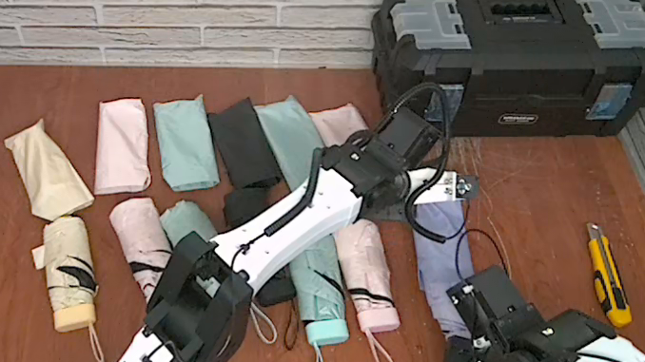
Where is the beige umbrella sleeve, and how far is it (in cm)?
(52, 185), 104.0 cm
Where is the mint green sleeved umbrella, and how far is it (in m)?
(184, 138), 1.117 m
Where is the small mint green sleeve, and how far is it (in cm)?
(297, 140), 112.1 cm
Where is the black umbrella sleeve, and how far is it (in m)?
(244, 152), 1.098 m
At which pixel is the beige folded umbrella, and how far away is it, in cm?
(64, 257), 94.7 cm
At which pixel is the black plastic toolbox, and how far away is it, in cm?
(555, 59), 102.0 cm
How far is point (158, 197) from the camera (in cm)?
105.1
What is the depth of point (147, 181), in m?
1.061
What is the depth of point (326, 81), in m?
1.231
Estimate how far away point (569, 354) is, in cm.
59.9
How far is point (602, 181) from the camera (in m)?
1.088
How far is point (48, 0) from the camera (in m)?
1.162
